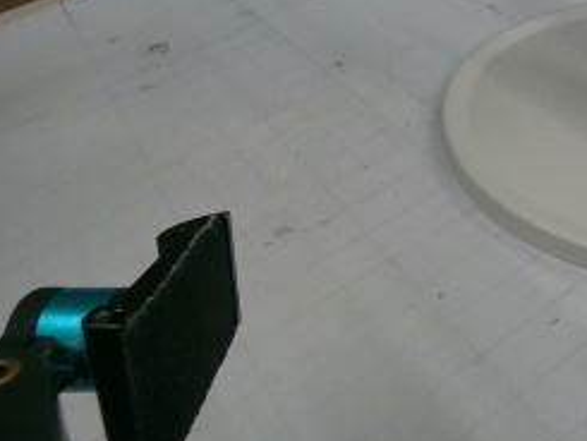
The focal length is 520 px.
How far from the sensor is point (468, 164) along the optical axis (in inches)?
9.24

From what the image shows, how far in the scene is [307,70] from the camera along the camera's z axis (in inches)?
13.66

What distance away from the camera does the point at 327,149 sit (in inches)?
11.24

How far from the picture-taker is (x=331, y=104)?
31.4cm

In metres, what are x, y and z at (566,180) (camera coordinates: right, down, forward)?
(0.119, -0.017, 0.213)

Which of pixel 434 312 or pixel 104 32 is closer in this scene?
pixel 434 312

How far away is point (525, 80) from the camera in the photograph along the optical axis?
0.266 meters

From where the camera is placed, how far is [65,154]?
1.133 feet

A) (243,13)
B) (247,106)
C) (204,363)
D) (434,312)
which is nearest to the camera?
(204,363)

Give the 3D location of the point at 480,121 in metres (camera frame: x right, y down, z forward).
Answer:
(0.095, -0.051, 0.253)

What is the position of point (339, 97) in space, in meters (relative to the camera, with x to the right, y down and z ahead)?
(0.028, -0.075, 0.317)

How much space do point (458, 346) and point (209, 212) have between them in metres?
0.144

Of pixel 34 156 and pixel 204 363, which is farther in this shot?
pixel 34 156

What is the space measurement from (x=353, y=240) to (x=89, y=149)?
191 mm

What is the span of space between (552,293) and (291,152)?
15.8cm

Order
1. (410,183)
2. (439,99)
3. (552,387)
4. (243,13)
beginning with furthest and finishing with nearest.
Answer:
(243,13) > (439,99) > (410,183) > (552,387)

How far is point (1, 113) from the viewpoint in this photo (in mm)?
401

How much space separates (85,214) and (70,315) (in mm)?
234

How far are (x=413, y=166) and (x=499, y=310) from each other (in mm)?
93

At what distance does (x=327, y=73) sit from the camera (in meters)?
0.339

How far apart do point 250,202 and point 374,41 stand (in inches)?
6.21

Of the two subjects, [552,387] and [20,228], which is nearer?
[552,387]

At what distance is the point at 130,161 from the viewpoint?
323 mm
